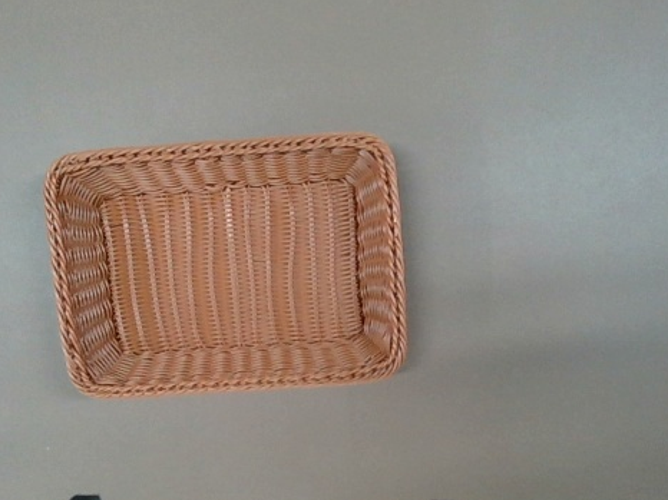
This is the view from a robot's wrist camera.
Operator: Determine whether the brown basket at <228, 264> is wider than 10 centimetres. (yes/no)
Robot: yes
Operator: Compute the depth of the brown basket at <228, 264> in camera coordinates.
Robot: Roughly 60 centimetres from the viewpoint.
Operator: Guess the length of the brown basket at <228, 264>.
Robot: I'd say 34 centimetres.
